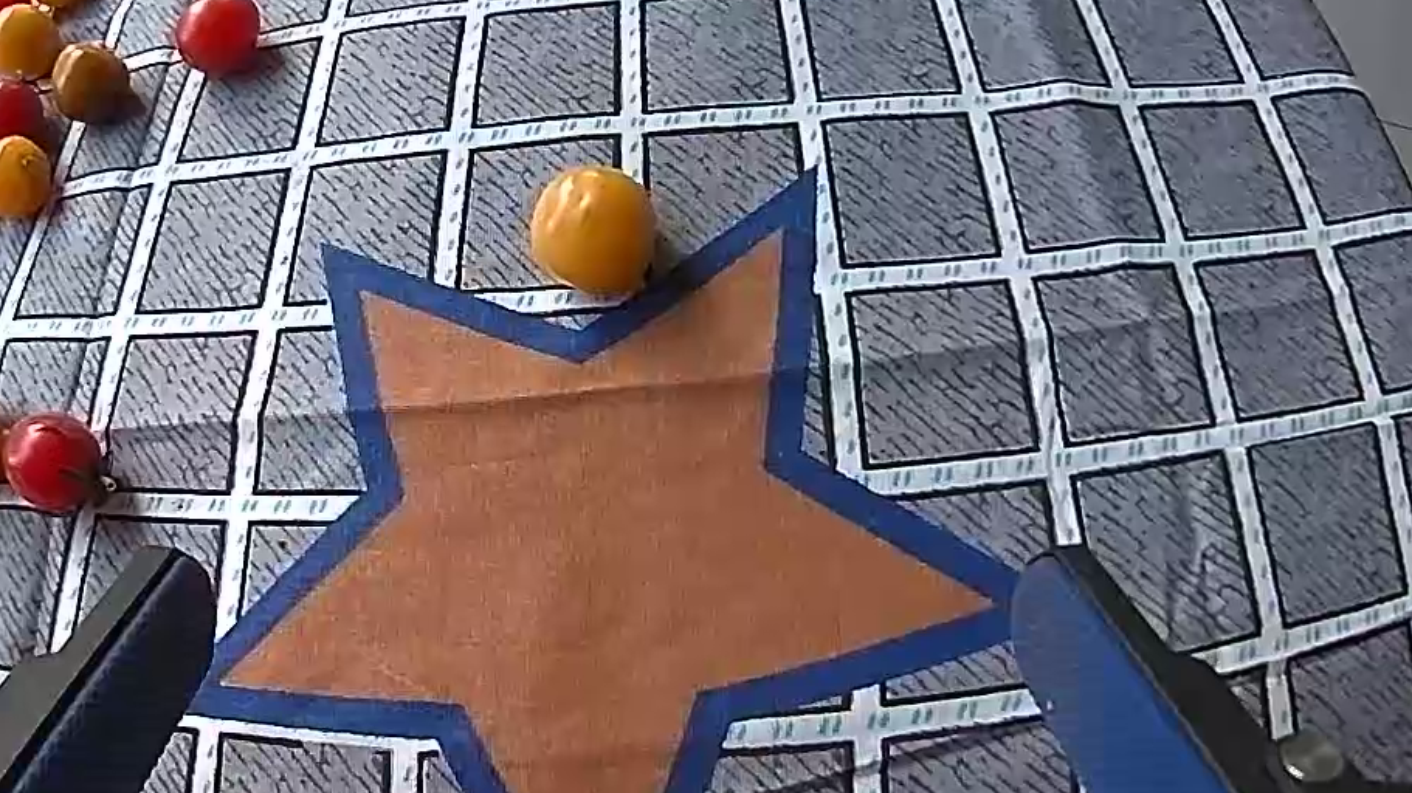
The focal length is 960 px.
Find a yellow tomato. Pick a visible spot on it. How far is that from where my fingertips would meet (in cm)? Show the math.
Where the fingertips would meet: pixel (616, 548), depth ≈ 12.9 cm
Yellow tomato: pixel (594, 230), depth ≈ 17.7 cm
Forward = object depth - fingertip depth = 17.7 - 12.9 = 4.8 cm
Right of the fingertips ≈ -0.4 cm
Down from the fingertips ≈ -4.7 cm
Total distance = √(forward² + right² + down²) = √(4.8² + (-0.4)² + (-4.7)²) = 6.7 cm
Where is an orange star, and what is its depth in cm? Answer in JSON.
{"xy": [594, 552], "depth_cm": 16.4}
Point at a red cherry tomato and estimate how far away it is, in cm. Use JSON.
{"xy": [51, 454], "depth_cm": 16.8}
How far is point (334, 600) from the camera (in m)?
0.165
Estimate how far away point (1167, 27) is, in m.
0.205
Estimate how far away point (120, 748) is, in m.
0.079
